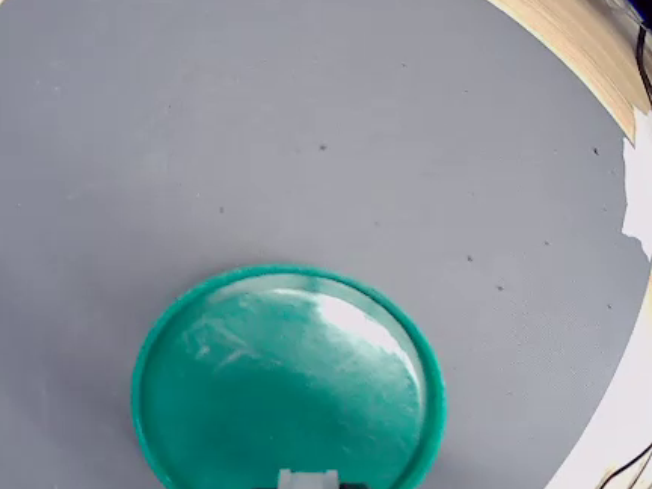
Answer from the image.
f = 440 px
Question: How far from the camera would you say the surface at [341, 279] is in millimeters?
Answer: 106 millimeters.

Question: Camera distance of the surface at [243, 420] in millimeters?
Answer: 105 millimeters.

Question: Depth of the surface at [433, 409] from the viewer in millimeters?
Answer: 106 millimeters.

Question: distance from camera to the surface at [67, 261] in millimeters?
Answer: 106 millimeters.

Question: Camera distance of the surface at [153, 132] in millimeters?
Answer: 108 millimeters.

Question: What's the depth to the surface at [209, 50] in millimeters?
Answer: 110 millimeters.

Question: Please determine how far apart the surface at [67, 261] and the surface at [139, 181] are. Report lengths in millimeters.
Answer: 34 millimeters.

